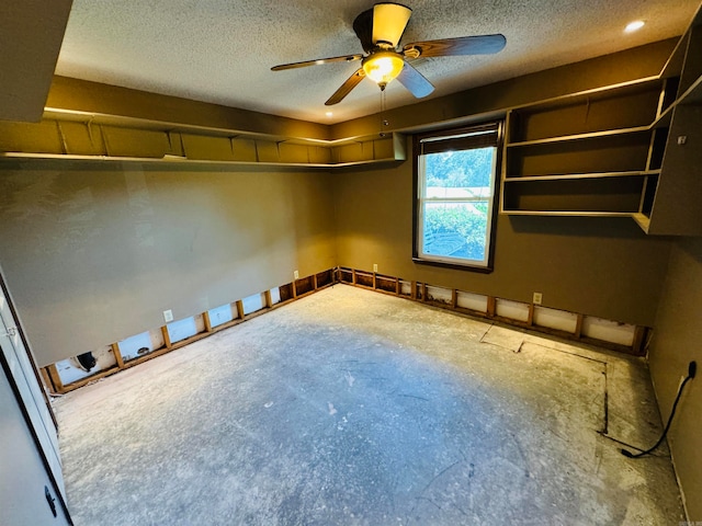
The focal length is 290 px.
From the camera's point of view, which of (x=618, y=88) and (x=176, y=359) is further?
(x=176, y=359)

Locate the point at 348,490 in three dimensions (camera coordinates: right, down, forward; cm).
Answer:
(-2, 125, 158)

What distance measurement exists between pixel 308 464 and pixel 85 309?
2.39 meters

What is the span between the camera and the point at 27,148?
216 cm

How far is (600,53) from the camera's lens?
2.29 metres

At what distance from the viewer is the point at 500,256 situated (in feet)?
10.7

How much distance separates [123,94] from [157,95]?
277 millimetres

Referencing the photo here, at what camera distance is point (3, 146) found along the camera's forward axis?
2068mm

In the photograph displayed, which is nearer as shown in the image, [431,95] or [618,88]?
[618,88]

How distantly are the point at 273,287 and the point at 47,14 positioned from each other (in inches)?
142

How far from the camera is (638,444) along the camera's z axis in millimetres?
1771

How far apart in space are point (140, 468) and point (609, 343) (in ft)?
13.0

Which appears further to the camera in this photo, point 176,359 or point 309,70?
point 176,359

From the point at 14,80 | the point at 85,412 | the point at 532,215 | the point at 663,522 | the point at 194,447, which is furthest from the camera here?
the point at 532,215

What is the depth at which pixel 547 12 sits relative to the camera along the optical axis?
1.72 metres

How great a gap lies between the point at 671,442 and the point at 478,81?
10.2 ft

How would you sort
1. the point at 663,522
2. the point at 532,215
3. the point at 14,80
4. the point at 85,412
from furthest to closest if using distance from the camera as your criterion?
the point at 532,215
the point at 85,412
the point at 663,522
the point at 14,80

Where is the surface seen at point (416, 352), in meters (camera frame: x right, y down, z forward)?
(0.65, 0.89, 2.88)

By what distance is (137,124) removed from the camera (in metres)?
2.55

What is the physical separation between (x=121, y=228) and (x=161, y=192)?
499 mm

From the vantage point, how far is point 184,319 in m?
3.27

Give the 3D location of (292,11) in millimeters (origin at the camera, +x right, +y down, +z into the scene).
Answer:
(-331, -1422, 1629)

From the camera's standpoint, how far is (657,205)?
1.53 metres
